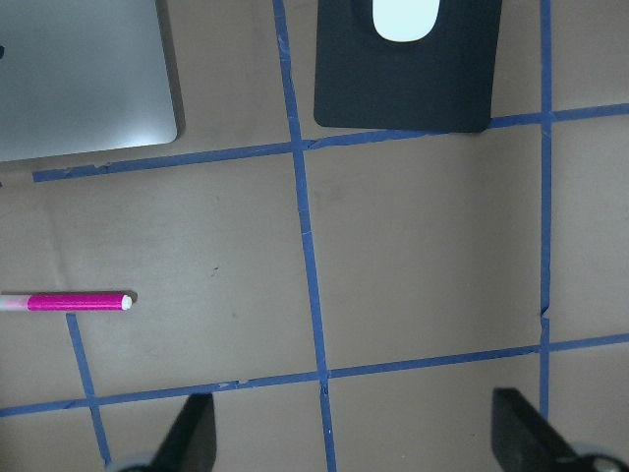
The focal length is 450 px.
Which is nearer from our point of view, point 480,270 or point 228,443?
point 480,270

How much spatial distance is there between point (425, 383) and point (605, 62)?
1.199ft

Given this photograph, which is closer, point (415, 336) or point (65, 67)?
point (65, 67)

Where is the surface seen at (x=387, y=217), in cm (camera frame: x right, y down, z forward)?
(6.6, -1.5, 44.9)

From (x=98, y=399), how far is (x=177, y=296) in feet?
0.480

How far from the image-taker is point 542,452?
0.371 feet

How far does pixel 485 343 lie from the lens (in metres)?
0.484

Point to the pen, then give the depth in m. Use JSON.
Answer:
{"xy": [68, 302], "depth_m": 0.445}

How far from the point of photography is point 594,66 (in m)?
0.425

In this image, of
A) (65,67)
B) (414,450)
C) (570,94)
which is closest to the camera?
(65,67)

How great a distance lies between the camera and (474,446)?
0.512m

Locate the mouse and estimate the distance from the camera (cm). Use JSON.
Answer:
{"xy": [406, 17], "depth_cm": 40.0}

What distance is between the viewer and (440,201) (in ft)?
1.469

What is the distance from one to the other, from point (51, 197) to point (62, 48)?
0.135 metres

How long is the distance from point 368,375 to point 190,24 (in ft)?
1.267

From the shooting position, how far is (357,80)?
1.375 ft

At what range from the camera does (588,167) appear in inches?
17.58

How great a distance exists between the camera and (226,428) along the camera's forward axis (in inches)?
19.44

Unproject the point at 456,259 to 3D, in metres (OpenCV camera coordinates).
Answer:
(0.138, 0.027, 0.461)
